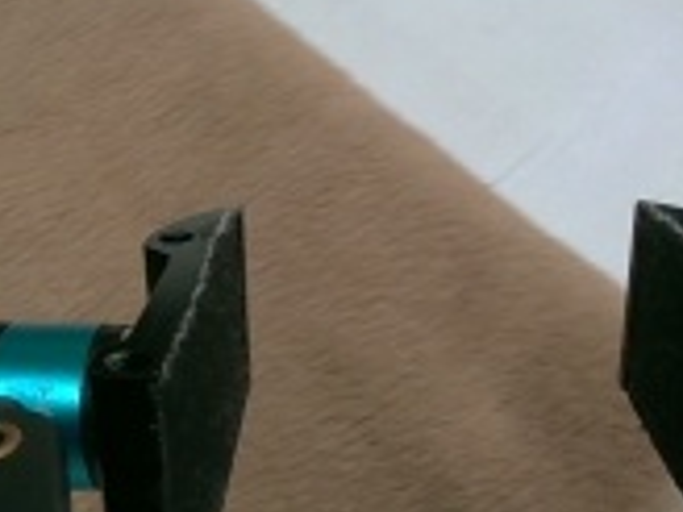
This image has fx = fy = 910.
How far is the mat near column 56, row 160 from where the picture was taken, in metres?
0.226 m.
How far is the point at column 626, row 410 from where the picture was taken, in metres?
0.185 m.
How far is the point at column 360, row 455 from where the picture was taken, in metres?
0.181 m.
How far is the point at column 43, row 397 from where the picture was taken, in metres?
0.077 m.
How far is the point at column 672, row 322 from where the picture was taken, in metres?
0.097 m.
